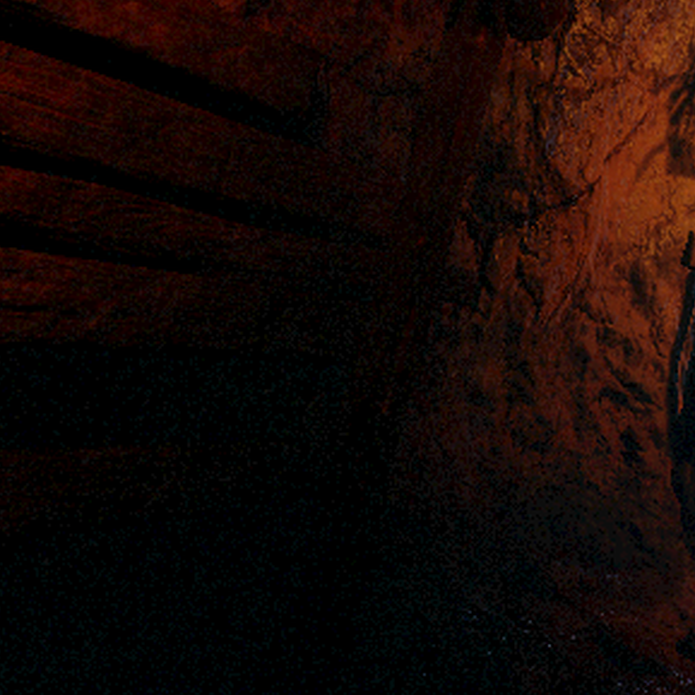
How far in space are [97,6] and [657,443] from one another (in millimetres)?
4815

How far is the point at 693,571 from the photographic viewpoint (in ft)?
17.9

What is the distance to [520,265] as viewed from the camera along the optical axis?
13.3 feet

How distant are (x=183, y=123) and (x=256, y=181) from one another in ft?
1.04

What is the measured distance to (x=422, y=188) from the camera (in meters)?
2.72

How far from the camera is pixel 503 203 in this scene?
3.85m

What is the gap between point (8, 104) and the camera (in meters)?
1.88

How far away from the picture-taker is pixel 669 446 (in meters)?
5.53

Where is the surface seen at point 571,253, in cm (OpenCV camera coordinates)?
(129, -55, 429)

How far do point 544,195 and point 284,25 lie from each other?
1948 mm

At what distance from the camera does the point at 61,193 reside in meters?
2.04

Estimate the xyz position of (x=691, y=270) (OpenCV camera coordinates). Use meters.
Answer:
(2.52, -0.57, 5.39)

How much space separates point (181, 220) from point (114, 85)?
0.44m

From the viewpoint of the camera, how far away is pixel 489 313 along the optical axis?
4.03 meters

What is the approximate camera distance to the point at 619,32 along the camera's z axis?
165 inches

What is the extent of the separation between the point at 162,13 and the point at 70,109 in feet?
1.19

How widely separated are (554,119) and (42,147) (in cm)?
283

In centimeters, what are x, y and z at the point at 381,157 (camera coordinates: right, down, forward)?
(14, -79, 307)
